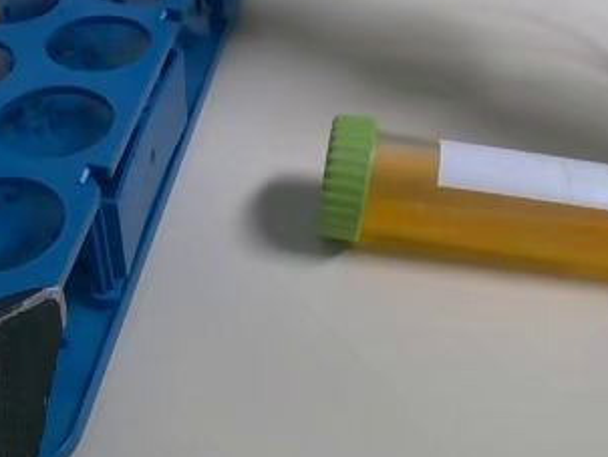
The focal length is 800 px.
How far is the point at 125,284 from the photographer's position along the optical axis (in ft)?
0.68

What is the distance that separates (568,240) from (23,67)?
0.15 metres

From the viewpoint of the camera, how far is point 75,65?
0.22m

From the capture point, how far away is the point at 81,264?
20.8cm

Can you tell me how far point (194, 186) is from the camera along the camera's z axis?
24.4 cm

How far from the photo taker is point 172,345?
200 mm

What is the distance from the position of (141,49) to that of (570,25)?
18.6 centimetres

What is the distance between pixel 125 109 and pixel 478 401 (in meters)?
0.11

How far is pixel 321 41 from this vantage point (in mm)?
307

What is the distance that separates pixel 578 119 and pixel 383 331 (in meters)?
0.12

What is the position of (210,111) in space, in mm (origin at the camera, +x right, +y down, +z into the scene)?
(-32, -40, 272)

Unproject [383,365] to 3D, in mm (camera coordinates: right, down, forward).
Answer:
(20, 34, 200)

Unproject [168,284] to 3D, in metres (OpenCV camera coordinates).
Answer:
(-0.037, 0.015, 0.214)

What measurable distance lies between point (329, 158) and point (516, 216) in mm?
52

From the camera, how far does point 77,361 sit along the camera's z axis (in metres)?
0.19

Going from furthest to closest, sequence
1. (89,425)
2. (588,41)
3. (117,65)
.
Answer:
(588,41), (117,65), (89,425)

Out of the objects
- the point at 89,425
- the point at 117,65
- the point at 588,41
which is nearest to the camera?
the point at 89,425

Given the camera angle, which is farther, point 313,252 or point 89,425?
point 313,252

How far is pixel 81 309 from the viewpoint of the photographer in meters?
0.20

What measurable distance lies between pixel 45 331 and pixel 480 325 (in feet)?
0.46

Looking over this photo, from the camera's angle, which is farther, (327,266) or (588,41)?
(588,41)

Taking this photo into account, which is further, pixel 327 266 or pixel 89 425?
pixel 327 266

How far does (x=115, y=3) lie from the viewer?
0.765ft
